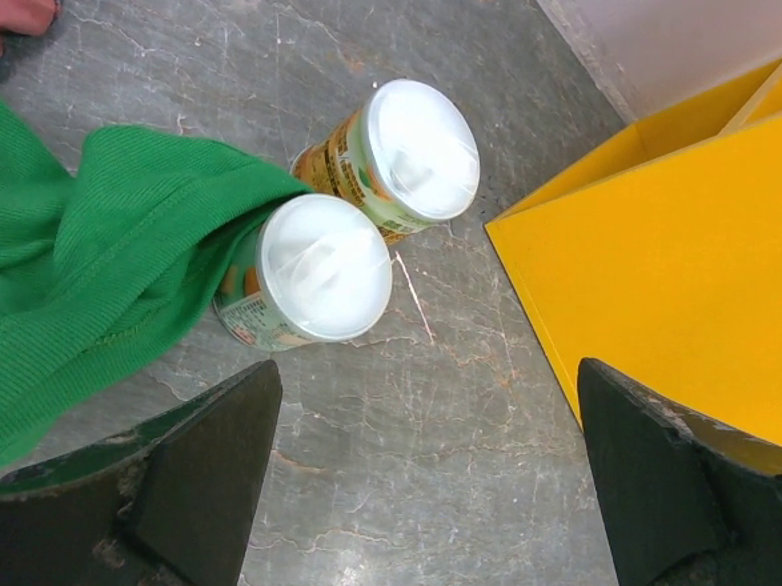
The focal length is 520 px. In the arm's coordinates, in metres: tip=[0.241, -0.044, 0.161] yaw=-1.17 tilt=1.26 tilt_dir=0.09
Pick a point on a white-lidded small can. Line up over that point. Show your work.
White-lidded small can: at (404, 157)
Where the gripper would land: (220, 402)
Offset right in the picture ≈ 0.048 m
Offset up in the picture ≈ 0.116 m
Picture right, in the arm's axes = (cos(yaw), sin(yaw)) = (cos(-1.17), sin(-1.17)) = (0.390, -0.921)
Picture up, in the arm's axes = (-sin(yaw), cos(yaw)) = (0.921, 0.390)
Move = offset right × picture right + offset up × picture up = 0.048 × (0.390, -0.921) + 0.116 × (0.921, 0.390) = (0.126, 0.001) m
Goal = tip + move = (0.241, -0.044) + (0.126, 0.001) = (0.367, -0.043) m
Length of the move = √(0.126² + 0.001²) = 0.126 m
Lined up already (within 0.02 m)? 0.126 ≥ 0.02, so no
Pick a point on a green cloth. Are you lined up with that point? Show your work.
Green cloth: at (116, 252)
Where the gripper would land: (220, 402)
Offset right in the picture ≈ -0.061 m
Offset up in the picture ≈ 0.053 m
Picture right, in the arm's axes = (cos(yaw), sin(yaw)) = (cos(-1.17), sin(-1.17)) = (0.390, -0.921)
Picture up, in the arm's axes = (-sin(yaw), cos(yaw)) = (0.921, 0.390)
Move = offset right × picture right + offset up × picture up = -0.061 × (0.390, -0.921) + 0.053 × (0.921, 0.390) = (0.025, 0.077) m
Goal = tip + move = (0.241, -0.044) + (0.025, 0.077) = (0.266, 0.033) m
Length of the move = √(0.025² + 0.077²) = 0.081 m
Lined up (within 0.02 m)? 0.081 ≥ 0.02, so no
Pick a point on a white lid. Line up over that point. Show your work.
White lid: at (324, 261)
Where the gripper would land: (220, 402)
Offset right in the picture ≈ 0.015 m
Offset up in the picture ≈ 0.059 m
Picture right, in the arm's axes = (cos(yaw), sin(yaw)) = (cos(-1.17), sin(-1.17)) = (0.390, -0.921)
Picture up, in the arm's axes = (-sin(yaw), cos(yaw)) = (0.921, 0.390)
Move = offset right × picture right + offset up × picture up = 0.015 × (0.390, -0.921) + 0.059 × (0.921, 0.390) = (0.060, 0.009) m
Goal = tip + move = (0.241, -0.044) + (0.060, 0.009) = (0.301, -0.035) m
Length of the move = √(0.060² + 0.009²) = 0.061 m
Lined up already (within 0.02 m)? 0.061 ≥ 0.02, so no
